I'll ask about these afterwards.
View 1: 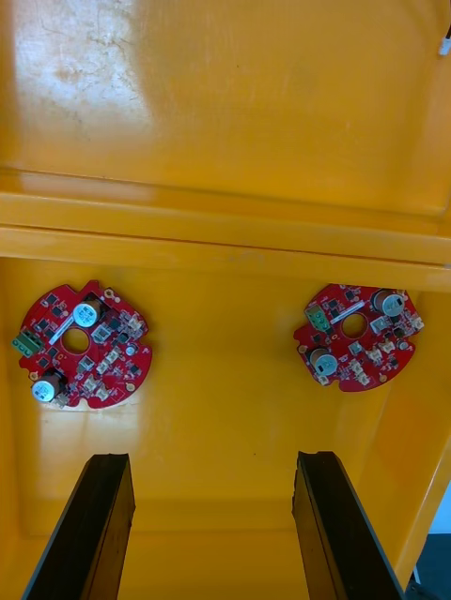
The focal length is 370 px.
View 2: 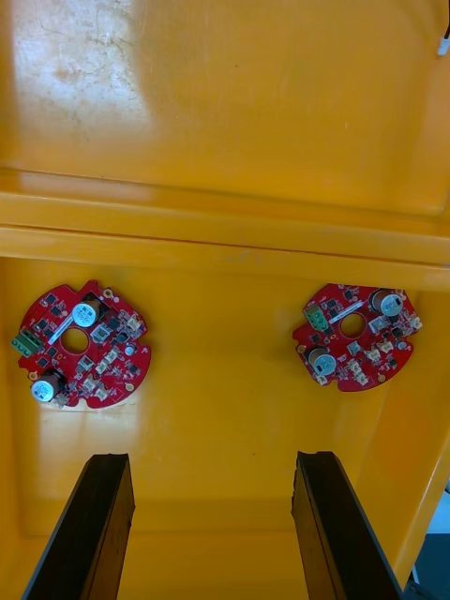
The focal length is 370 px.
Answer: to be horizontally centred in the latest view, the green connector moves right.
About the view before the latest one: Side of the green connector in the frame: left.
